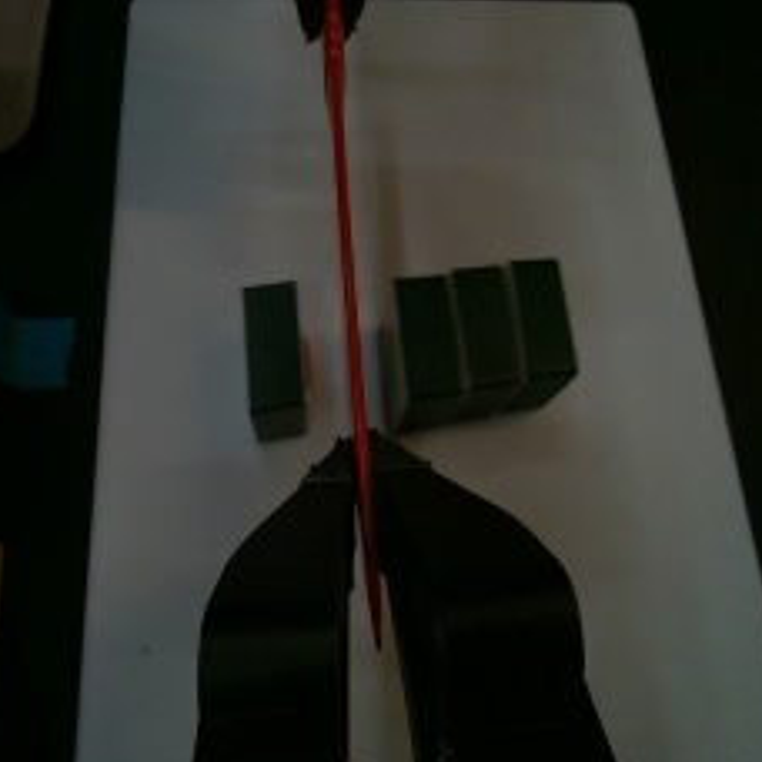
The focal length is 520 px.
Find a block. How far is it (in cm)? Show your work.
Location: (275, 355)
Edges: (249, 363), (302, 359)
Apparent size = √((302 − 249)² + (363 − 359)²) = 53 px
True size ≈ 1.8 cm
Depth = focal length × true size ÷ apparent size = 520 × 1.8 ÷ 53 = 17.7 cm
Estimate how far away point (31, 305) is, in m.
0.213
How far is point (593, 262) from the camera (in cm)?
23.3
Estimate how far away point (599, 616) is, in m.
0.198
